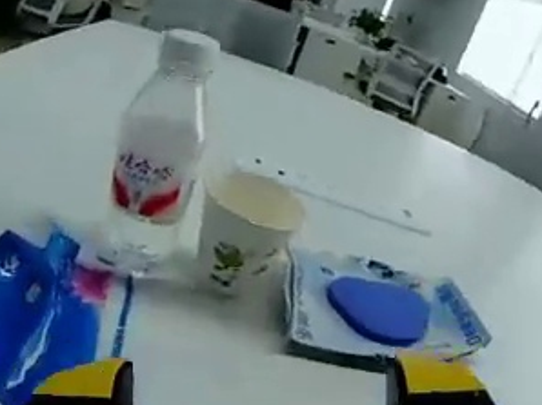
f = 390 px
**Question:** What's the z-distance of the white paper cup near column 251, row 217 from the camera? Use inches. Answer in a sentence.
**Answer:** Measured from the camera, the white paper cup near column 251, row 217 is 10.0in away.

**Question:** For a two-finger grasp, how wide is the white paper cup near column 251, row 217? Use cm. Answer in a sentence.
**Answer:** The white paper cup near column 251, row 217 has a width of 6.1cm.

